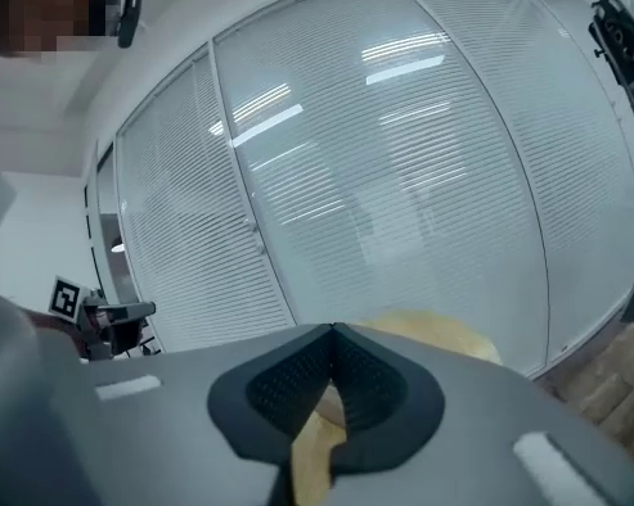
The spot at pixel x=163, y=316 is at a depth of 110 cm.
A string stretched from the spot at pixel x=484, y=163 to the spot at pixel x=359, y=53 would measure 68 cm.
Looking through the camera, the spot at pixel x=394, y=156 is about 60 cm away.
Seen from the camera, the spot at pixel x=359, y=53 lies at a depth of 54 cm.
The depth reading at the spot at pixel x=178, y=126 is 83 cm.
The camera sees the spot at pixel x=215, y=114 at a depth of 76 cm.
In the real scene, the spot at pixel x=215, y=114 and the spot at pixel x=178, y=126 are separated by 30 cm, point to point.
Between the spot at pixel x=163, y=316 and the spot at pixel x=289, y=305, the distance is 97 cm.
